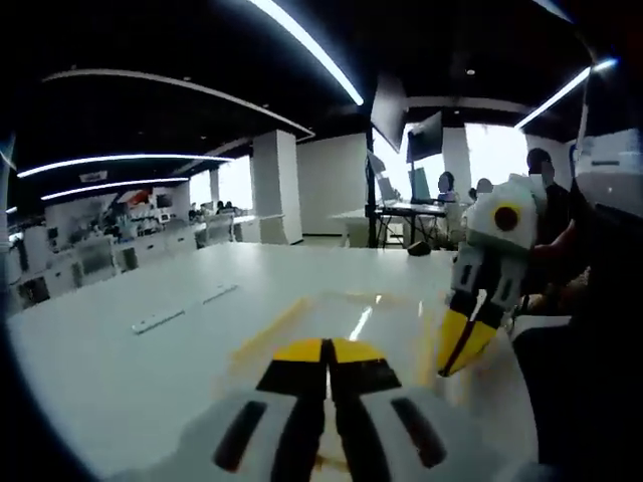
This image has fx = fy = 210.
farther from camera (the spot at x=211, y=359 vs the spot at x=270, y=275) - the spot at x=270, y=275
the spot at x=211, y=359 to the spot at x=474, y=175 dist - 436.8 cm
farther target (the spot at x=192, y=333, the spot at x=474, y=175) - the spot at x=474, y=175
